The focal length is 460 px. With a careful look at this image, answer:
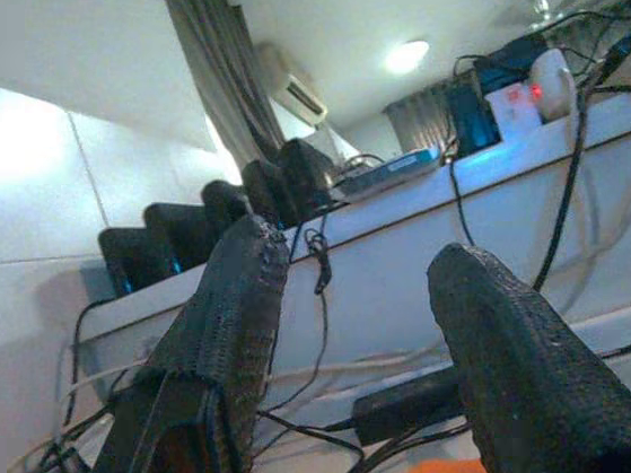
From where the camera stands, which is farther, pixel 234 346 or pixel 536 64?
pixel 536 64

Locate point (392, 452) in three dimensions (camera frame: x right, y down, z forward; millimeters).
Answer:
(70, 198, 415)

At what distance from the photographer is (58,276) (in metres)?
0.654

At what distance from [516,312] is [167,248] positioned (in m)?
0.606

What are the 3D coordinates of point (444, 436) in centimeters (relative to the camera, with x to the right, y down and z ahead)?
(11.8, 18.4, 41.5)

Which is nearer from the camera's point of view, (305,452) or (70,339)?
(305,452)

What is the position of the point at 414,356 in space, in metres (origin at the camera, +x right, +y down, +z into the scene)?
(0.108, 0.131, 0.497)

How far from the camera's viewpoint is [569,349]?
0.064 meters

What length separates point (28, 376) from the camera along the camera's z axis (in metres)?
0.558

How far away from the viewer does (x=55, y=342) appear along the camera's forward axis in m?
0.608

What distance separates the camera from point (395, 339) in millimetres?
512

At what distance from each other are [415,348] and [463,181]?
0.189 m

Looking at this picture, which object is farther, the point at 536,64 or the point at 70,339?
the point at 70,339

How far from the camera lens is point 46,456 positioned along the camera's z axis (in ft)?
1.566

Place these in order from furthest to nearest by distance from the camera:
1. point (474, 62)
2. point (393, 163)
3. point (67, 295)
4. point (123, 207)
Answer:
point (123, 207) > point (67, 295) > point (474, 62) > point (393, 163)

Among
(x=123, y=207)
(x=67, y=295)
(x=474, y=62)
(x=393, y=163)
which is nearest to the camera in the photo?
(x=393, y=163)

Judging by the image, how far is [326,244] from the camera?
20.54 inches

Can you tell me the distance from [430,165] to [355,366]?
0.772ft

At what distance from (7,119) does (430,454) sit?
2.421 feet

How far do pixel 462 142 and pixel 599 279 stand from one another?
0.690ft

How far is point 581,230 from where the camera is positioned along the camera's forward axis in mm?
454

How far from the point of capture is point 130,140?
3.079 feet

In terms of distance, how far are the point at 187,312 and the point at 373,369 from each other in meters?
0.469
